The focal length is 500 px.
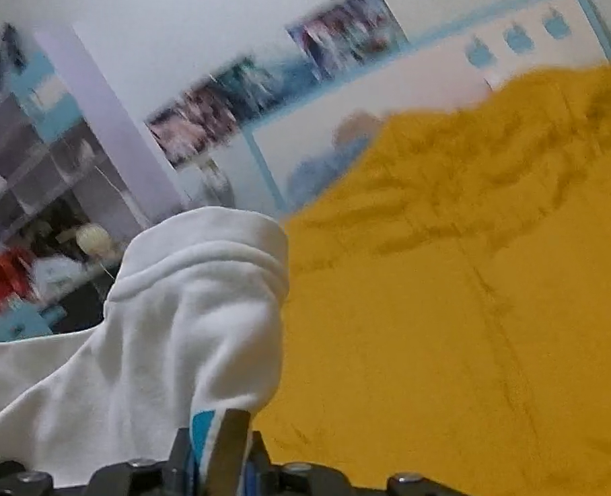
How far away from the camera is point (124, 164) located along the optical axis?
2.207 metres

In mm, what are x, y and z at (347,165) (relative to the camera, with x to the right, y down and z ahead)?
(143, -275, 1647)

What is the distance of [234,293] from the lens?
6.28 inches

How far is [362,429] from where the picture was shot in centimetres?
56.6

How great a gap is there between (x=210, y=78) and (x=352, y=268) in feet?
4.534

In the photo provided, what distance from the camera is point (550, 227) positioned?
82.4 cm

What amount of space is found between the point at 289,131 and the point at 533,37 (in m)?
1.092

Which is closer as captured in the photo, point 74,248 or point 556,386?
point 556,386

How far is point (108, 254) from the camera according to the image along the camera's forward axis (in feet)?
6.989

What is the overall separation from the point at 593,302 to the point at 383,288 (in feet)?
1.521

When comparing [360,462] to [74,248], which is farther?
[74,248]

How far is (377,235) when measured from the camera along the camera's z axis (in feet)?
4.191

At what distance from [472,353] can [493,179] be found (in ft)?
2.481

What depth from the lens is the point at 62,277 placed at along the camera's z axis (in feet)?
7.484

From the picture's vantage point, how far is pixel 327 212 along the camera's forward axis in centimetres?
147.5

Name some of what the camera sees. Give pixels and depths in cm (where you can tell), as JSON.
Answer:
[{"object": "yellow bedcover", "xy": [529, 340], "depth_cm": 56.5}, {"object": "white garment", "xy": [186, 334]}]

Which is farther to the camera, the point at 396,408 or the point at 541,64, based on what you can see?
the point at 541,64

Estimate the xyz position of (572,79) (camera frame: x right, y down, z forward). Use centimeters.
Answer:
(81.9, -53.1, 130.9)
